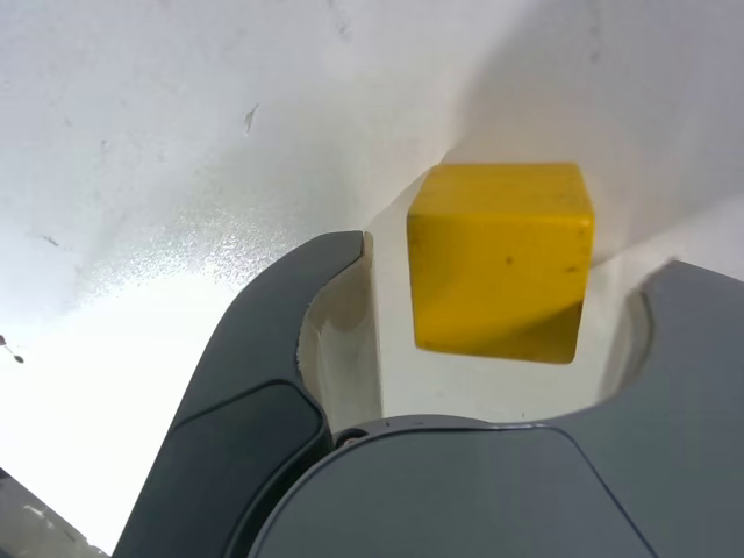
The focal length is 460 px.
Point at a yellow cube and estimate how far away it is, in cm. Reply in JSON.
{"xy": [500, 273], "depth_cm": 9.8}
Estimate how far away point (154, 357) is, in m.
0.225
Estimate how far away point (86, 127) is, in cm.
16.4
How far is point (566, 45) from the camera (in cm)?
11.0
